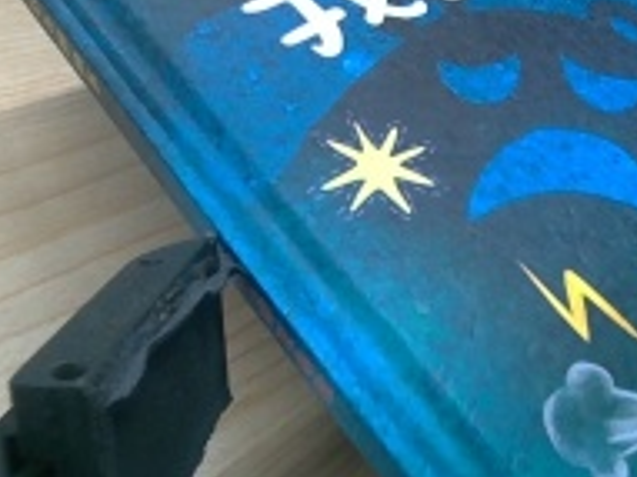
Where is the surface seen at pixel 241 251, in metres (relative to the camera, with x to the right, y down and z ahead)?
(-0.009, 0.002, 0.088)

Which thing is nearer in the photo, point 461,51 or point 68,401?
point 68,401

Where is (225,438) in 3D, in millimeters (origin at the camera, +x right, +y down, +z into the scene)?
(-18, 39, 144)

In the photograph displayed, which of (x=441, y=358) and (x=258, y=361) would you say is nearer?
(x=441, y=358)

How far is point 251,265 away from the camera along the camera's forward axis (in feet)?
0.287

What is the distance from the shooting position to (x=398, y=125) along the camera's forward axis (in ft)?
0.326

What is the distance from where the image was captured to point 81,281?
158mm

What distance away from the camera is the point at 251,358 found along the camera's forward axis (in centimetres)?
15.4

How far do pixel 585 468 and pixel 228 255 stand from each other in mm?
48

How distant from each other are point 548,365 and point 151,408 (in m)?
0.044

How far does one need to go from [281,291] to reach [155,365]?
1.8cm

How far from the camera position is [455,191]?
3.69 inches

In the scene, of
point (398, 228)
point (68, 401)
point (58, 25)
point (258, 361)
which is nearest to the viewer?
point (68, 401)

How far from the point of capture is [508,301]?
0.279 feet

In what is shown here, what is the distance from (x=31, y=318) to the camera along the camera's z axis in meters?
0.152

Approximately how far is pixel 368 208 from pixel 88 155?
0.107 metres

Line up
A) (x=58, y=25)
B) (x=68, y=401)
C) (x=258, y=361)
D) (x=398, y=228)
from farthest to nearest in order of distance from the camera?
(x=258, y=361) > (x=58, y=25) > (x=398, y=228) > (x=68, y=401)

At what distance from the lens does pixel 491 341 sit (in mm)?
82

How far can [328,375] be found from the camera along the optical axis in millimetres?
80

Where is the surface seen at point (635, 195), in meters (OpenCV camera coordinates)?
(0.045, -0.006, 0.099)

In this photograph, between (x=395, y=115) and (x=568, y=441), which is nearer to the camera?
(x=568, y=441)

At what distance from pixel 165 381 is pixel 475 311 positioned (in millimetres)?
35
